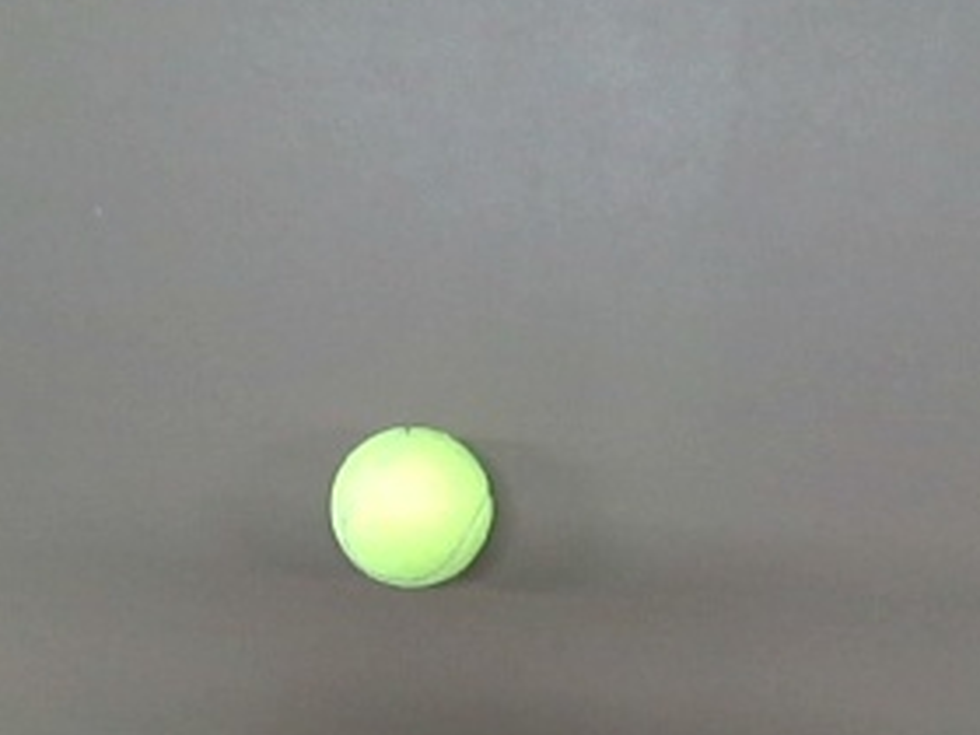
The distance from the camera to the tennis ball at <411, 502> is 0.539 m.
The physical width of the tennis ball at <411, 502> comes out to 0.063 m.
